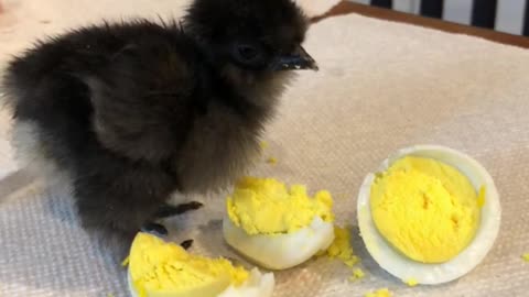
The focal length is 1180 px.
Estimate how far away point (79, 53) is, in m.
0.349
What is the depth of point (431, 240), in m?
0.355
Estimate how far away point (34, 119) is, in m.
0.353
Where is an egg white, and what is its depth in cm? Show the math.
Pixel: (465, 255)
Endpoints: (376, 261), (493, 182)
Size in pixels = √((493 − 376)² + (261 − 182)²) = 141 px
Actual size ≈ 4.3 cm
Depth = focal length × actual size / size in pixels = 1180 × 4.3 / 141 = 36.0 cm
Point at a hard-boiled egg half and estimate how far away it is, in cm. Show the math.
Pixel: (429, 215)
Endpoints: (359, 227), (498, 201)
Size in pixels = √((498 − 359)² + (227 − 201)²) = 141 px
Actual size ≈ 4.3 cm
Depth = focal length × actual size / size in pixels = 1180 × 4.3 / 141 = 36.0 cm
